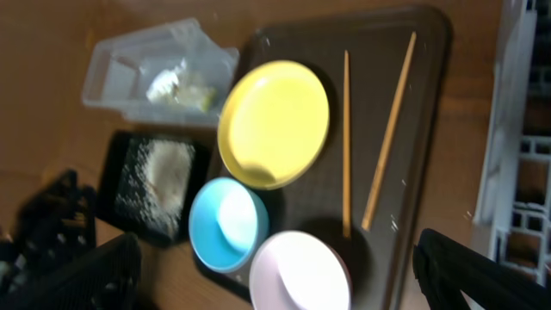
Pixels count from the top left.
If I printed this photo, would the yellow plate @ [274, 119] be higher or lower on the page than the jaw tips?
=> higher
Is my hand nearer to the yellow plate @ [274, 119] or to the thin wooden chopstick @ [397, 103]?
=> thin wooden chopstick
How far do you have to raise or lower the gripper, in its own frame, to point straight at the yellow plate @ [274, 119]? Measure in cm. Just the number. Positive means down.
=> 5.4
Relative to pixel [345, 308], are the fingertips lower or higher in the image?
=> higher
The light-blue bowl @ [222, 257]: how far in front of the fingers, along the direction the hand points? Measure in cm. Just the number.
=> 22.8
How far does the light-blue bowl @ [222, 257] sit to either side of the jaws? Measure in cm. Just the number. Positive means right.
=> -7.3
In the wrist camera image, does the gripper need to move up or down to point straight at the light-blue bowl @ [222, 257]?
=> down
